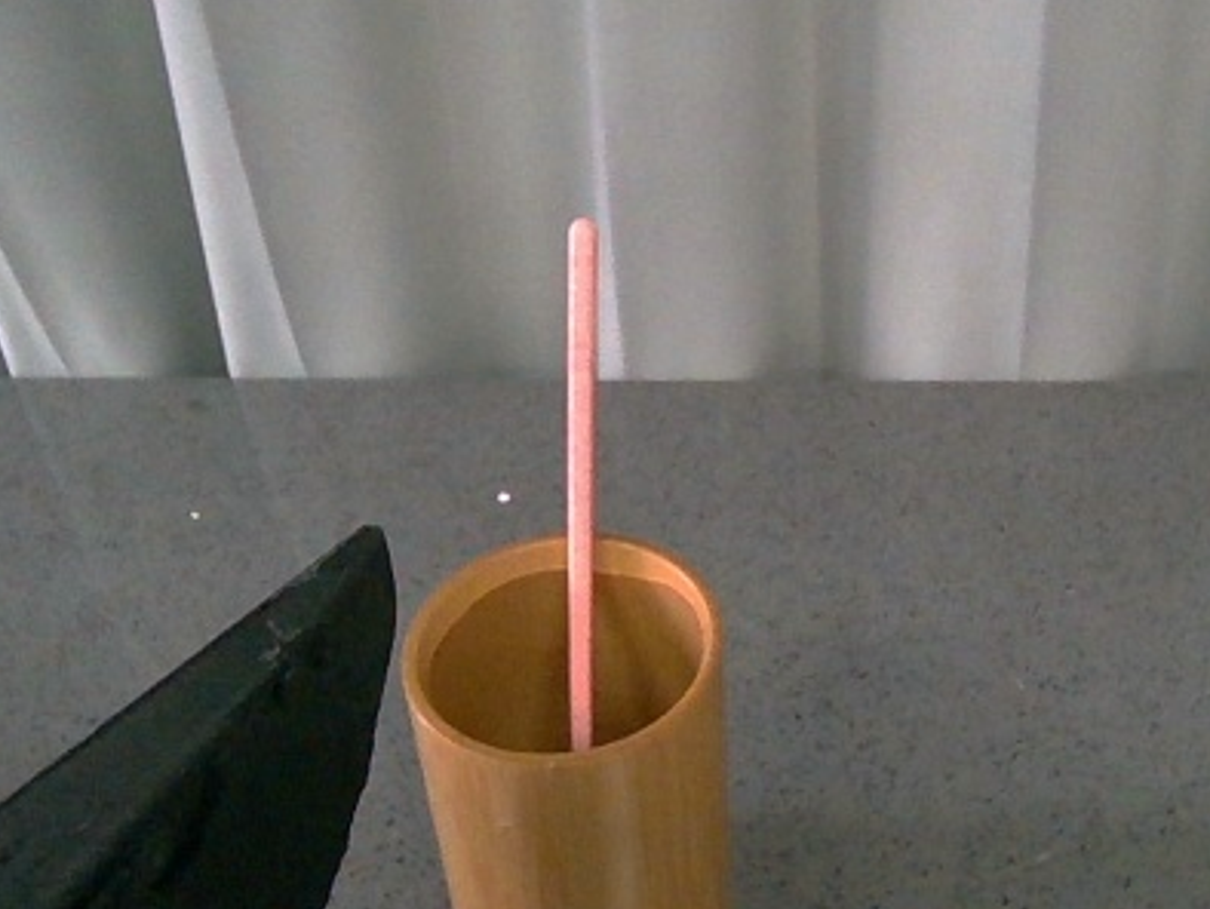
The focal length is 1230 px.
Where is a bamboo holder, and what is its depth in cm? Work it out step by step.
Position in the image: (566, 784)
Opposite edges: (425, 780), (723, 769)
Size in the image = √((723 − 425)² + (780 − 769)²) = 298 px
Physical size ≈ 7.4 cm
Depth = focal length × physical size ÷ size in the image = 1230 × 7.4 ÷ 298 = 30.5 cm
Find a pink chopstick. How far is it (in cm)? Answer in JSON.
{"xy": [575, 459], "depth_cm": 33.4}
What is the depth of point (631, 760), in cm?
28.3
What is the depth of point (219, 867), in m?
0.074
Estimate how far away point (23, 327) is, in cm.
64.0
